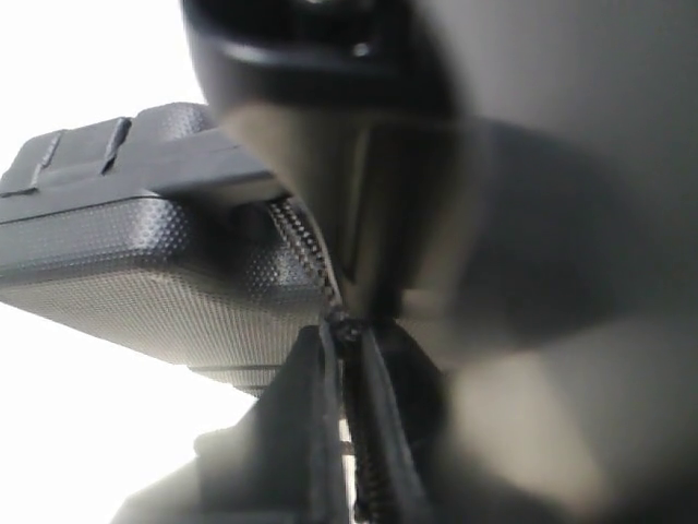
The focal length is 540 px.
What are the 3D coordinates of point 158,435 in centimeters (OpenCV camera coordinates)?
(-12.1, 12.6, 34.7)

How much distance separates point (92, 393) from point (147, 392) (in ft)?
0.16

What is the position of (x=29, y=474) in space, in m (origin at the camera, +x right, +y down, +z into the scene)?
(-0.214, 0.159, 0.365)

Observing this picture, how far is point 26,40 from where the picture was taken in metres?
0.35

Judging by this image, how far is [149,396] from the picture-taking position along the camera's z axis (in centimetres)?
36.7

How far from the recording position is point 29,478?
0.36 meters

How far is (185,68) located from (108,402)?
0.27 m

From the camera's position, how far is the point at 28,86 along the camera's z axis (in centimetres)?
35.9

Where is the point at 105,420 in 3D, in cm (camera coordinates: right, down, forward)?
(-16.4, 12.5, 36.9)

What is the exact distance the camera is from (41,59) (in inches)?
14.24

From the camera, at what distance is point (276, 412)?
0.259 ft

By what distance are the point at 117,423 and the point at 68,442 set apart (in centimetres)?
3.9

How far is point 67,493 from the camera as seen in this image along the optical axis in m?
0.35

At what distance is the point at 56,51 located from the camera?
368 mm

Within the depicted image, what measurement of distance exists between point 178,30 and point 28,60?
123 millimetres

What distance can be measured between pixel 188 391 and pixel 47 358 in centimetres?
13.2

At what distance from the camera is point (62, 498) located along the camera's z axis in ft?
1.13
